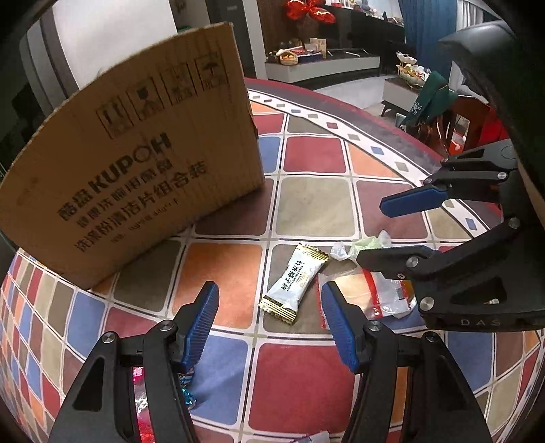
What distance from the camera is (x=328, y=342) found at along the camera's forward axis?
4.83 inches

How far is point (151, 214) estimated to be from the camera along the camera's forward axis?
148mm

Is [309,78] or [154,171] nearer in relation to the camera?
[154,171]

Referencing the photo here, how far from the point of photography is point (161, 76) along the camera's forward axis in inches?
3.17

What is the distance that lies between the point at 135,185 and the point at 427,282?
0.18 meters

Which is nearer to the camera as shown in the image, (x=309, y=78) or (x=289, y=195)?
(x=289, y=195)

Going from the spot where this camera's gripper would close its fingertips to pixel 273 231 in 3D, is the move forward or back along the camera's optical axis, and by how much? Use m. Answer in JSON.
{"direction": "forward", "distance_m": 0.044}

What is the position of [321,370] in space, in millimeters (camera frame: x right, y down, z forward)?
(34, 91, 113)

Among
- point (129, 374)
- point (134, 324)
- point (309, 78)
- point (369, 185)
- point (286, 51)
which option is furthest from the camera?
point (309, 78)

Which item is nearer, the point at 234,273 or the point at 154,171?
the point at 154,171

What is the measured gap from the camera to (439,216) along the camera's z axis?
16.0 centimetres

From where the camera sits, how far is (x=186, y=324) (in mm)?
78

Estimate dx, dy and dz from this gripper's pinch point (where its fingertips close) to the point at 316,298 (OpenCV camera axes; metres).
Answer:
(0.033, 0.012, 0.010)

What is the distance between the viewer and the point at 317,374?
0.11 meters

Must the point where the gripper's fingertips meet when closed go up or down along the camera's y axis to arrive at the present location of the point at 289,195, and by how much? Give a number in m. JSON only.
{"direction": "up", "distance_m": 0.068}

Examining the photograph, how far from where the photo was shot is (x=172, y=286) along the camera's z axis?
0.16 m

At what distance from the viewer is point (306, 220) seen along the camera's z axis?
17.6cm

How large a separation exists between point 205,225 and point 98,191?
10.1 cm

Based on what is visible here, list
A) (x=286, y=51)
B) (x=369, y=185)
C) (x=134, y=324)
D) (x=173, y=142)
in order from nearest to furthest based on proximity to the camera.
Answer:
(x=173, y=142) < (x=134, y=324) < (x=369, y=185) < (x=286, y=51)

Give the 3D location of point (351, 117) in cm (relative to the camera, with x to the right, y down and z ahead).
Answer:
(11.9, -16.7, 25.7)

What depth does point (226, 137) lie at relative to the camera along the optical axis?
136 mm

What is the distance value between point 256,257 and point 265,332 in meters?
0.06

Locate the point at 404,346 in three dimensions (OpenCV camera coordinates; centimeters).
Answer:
(5.6, 4.7, 6.3)

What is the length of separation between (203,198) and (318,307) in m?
0.12

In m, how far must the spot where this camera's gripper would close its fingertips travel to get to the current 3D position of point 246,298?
0.03

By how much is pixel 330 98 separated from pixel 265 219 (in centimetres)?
26.2

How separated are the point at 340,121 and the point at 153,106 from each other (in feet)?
0.82
